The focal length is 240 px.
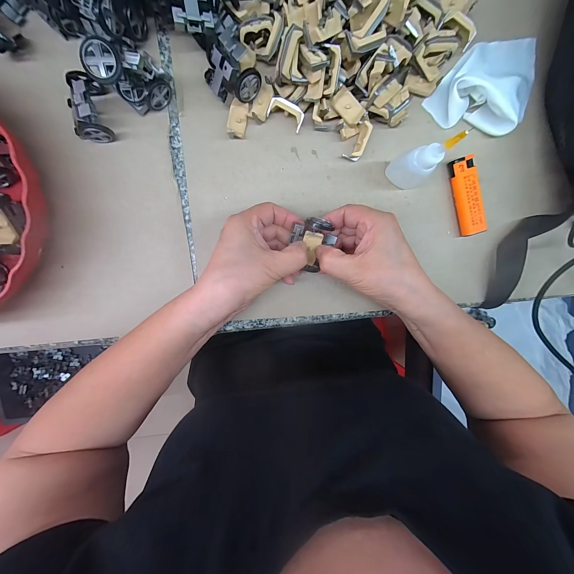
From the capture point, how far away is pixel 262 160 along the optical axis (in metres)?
0.251

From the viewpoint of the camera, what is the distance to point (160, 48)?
23.5cm

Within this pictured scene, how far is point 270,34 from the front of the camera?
219mm

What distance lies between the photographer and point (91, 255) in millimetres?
258

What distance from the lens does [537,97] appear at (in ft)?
0.817

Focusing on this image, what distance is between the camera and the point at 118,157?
0.809 feet

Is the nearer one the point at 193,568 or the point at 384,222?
the point at 193,568

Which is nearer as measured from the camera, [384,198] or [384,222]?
[384,222]

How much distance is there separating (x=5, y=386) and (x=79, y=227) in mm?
1125

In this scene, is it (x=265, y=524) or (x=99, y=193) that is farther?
(x=99, y=193)

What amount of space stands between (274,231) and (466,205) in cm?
20.6

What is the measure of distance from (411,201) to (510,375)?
0.193 metres

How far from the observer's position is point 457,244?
10.82 inches

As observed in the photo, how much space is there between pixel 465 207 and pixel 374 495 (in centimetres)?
27.4

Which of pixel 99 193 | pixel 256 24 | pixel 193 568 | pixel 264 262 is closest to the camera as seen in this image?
pixel 193 568

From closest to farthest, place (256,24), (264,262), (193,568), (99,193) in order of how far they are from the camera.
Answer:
(193,568) < (264,262) < (256,24) < (99,193)

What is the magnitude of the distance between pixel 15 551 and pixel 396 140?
423 mm

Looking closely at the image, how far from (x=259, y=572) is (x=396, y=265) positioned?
20.4cm

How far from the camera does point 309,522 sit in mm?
130

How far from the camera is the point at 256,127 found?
248mm

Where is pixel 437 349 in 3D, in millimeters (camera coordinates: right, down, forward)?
(148, 61, 238)

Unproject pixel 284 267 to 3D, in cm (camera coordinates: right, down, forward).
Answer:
(-0.2, -1.6, 20.4)

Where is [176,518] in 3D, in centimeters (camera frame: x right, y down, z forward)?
(-6.1, 12.7, 13.3)
